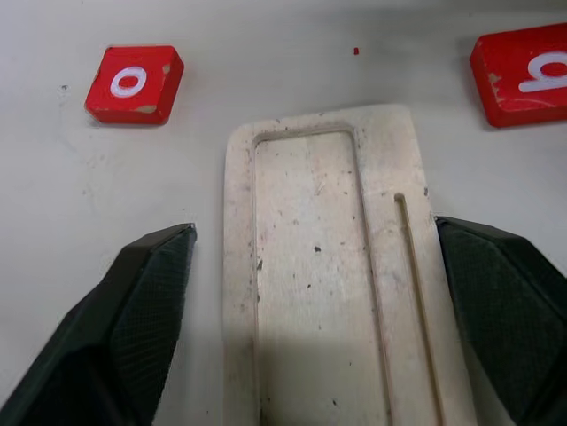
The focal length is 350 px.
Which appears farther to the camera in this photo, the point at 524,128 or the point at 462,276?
the point at 524,128

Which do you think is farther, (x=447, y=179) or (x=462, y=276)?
(x=447, y=179)

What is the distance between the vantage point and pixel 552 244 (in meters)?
0.096

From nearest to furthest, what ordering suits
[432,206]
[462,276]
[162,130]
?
[462,276]
[432,206]
[162,130]

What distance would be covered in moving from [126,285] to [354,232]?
0.063 metres

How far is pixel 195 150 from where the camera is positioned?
125 mm

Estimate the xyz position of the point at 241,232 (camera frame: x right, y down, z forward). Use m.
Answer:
(-0.013, 0.006, 0.106)

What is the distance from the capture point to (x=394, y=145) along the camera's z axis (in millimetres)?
108

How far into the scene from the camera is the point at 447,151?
0.359 ft

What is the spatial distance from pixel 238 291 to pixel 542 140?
0.105 metres

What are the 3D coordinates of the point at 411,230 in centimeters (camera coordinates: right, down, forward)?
(3.5, 0.5, 9.8)

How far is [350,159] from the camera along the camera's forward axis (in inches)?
4.35

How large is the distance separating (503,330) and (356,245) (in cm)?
4.2

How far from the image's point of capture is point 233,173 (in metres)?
0.114

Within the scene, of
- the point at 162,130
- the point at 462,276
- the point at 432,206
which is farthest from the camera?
the point at 162,130

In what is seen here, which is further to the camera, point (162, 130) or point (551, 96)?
point (162, 130)

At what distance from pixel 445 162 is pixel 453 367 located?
2.32 inches

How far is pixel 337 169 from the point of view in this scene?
0.361 ft

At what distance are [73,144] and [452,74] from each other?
144mm

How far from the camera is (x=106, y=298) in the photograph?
6.3 cm

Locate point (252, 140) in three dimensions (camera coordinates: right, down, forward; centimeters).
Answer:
(-1.1, -2.5, 11.8)

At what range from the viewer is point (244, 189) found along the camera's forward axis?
111 millimetres
